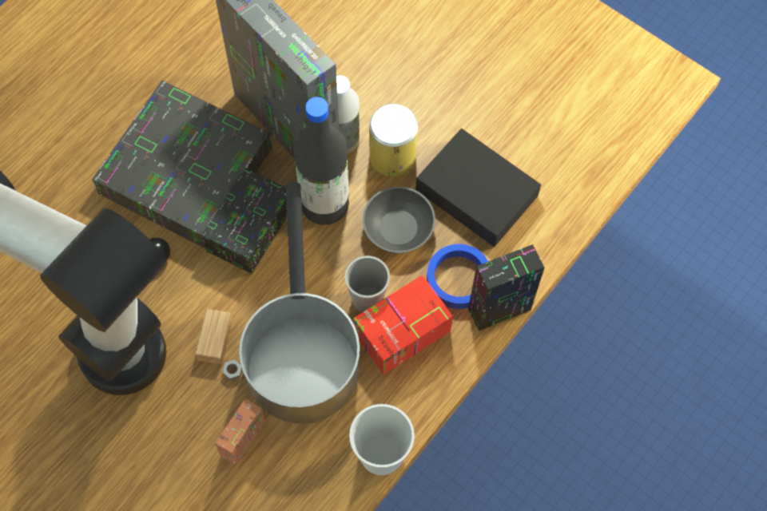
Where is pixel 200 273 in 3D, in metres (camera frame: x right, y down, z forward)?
(-0.281, 0.028, 1.934)

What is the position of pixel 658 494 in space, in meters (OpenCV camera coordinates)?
(0.578, 0.503, 2.656)

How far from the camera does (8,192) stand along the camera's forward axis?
1547 mm

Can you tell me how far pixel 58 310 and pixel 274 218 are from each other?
0.354 meters

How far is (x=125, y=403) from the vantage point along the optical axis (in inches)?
72.93

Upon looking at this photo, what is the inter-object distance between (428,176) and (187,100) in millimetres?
401

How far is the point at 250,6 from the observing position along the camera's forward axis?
1.772 meters

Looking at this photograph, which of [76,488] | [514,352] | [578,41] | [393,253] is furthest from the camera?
[514,352]

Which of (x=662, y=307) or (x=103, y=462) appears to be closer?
(x=103, y=462)

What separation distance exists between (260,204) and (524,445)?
40.94 inches

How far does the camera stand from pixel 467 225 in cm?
195.9

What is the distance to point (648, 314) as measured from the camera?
2.815 metres

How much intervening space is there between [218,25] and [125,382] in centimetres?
64.0

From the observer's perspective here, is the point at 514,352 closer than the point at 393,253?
No

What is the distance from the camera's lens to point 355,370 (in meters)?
1.780

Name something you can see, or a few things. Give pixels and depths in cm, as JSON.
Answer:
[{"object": "can", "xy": [393, 140], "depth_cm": 190.3}, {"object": "box", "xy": [505, 287], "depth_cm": 176.4}]

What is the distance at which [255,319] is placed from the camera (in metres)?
1.818

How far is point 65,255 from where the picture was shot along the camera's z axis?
55.91 inches
